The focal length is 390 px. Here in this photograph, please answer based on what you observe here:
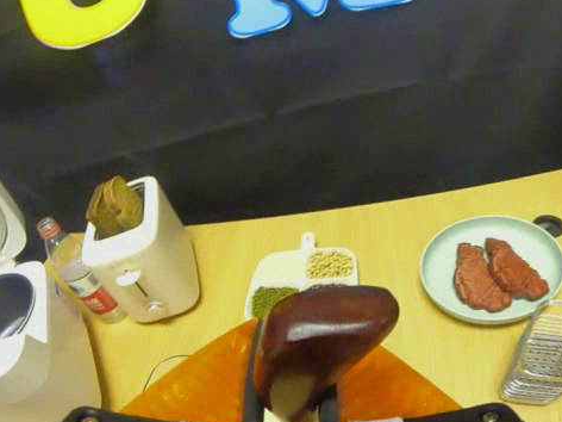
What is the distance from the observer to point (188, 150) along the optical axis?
70.0 centimetres

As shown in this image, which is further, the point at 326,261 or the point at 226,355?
the point at 326,261

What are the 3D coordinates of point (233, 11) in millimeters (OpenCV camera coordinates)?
(-78, -361, 536)

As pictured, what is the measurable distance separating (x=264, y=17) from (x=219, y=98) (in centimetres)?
17.9

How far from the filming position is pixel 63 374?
0.349m

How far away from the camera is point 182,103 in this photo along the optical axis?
64.0 centimetres

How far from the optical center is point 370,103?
0.632m

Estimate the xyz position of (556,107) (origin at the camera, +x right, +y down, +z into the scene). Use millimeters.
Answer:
(554, -211, 593)

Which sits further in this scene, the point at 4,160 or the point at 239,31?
the point at 4,160

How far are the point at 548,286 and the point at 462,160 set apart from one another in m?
0.378

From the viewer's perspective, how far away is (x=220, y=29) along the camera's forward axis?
0.556m

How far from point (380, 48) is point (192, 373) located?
0.615 metres

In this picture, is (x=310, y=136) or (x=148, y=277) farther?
(x=310, y=136)

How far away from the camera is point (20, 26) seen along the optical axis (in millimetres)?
518

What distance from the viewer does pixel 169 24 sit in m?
0.547

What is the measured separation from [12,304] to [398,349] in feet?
1.813

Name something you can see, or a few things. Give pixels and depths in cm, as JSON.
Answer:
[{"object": "dark brown wooden spoon", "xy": [322, 331], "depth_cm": 8.0}]

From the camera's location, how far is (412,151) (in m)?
0.690
